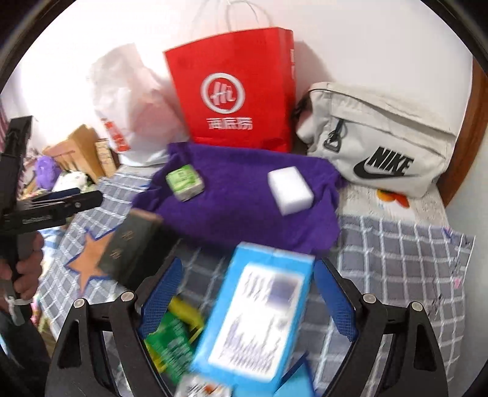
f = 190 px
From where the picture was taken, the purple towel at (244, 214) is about 30.8 cm away.
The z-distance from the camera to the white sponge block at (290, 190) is 29.3 cm.
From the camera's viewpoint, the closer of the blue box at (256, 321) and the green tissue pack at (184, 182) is the blue box.
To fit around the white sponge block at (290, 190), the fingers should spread 6.0 cm.
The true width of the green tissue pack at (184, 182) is 6.2 cm.
